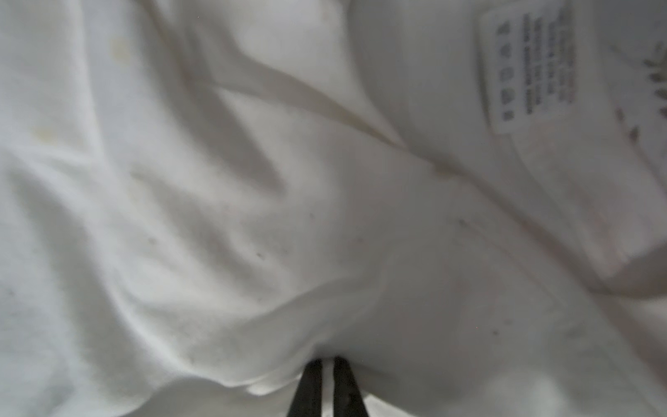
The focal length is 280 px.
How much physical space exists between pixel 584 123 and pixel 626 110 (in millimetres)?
11

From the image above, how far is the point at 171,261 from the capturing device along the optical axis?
6.9 cm

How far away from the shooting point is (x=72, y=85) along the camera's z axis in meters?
0.06

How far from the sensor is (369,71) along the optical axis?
2.90 inches

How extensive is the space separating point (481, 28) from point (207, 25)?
0.07 meters

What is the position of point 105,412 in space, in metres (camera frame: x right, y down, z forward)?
(-0.069, 0.058, 0.082)

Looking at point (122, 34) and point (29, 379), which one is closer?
point (122, 34)

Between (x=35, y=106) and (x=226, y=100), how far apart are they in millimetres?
41

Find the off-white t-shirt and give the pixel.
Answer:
(246, 214)

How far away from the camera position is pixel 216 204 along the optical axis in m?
0.07

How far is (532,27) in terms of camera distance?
0.08 metres

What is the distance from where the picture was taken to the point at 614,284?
0.09 meters

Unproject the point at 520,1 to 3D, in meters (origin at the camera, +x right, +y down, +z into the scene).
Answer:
(0.049, -0.051, 0.076)

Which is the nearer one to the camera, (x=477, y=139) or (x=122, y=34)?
(x=122, y=34)

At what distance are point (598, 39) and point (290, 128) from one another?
86 millimetres

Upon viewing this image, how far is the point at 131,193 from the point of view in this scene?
0.212ft

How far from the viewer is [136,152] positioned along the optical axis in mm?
62
